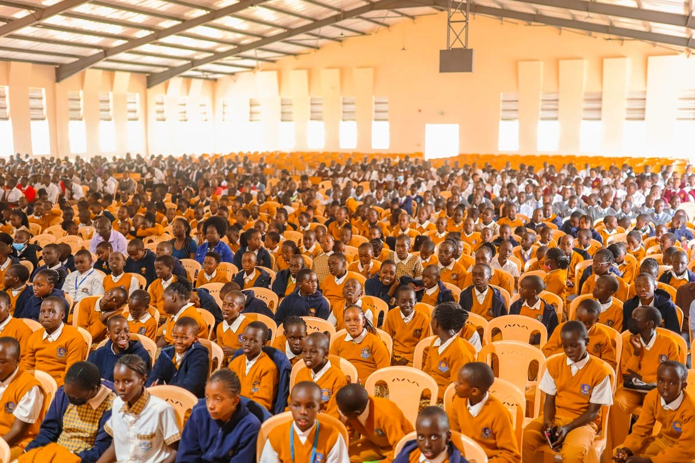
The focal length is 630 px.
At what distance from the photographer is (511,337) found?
571cm

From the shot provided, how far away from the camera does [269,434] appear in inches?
137

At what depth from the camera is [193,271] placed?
8191 mm

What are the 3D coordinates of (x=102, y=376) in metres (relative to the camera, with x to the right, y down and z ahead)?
(-1.89, 1.11, 4.87)

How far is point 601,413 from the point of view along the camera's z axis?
4.33 meters

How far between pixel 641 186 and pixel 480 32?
1474 cm

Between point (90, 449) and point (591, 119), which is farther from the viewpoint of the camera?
point (591, 119)

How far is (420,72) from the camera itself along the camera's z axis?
95.5ft

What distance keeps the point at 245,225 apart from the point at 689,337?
6.73 m

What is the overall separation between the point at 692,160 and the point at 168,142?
23.0m

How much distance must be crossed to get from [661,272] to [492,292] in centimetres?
251

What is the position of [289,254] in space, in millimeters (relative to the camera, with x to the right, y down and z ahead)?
(-713, 283, 7834)

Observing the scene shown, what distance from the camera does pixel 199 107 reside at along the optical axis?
1312 inches

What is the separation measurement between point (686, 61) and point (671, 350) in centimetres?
2237

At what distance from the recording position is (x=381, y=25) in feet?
95.9

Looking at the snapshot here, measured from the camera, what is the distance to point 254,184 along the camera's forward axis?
17109 millimetres

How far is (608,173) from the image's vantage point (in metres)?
16.9

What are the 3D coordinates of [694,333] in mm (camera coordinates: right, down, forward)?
(3124, 923, 5717)

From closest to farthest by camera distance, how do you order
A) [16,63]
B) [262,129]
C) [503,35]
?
[16,63], [503,35], [262,129]

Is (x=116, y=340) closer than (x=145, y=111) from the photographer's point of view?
Yes

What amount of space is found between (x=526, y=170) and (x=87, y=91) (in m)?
18.3

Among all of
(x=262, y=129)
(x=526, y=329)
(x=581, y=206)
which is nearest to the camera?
(x=526, y=329)

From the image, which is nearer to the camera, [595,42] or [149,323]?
[149,323]
